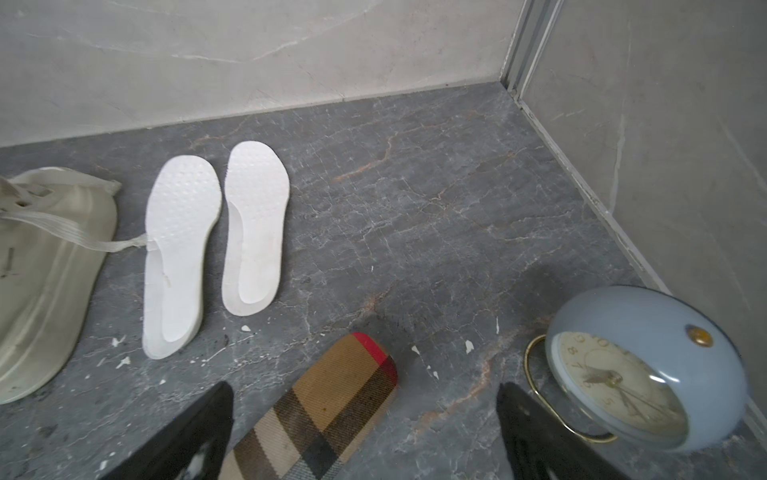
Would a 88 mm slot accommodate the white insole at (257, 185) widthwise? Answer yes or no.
yes
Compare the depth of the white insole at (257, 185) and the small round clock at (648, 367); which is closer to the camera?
the small round clock
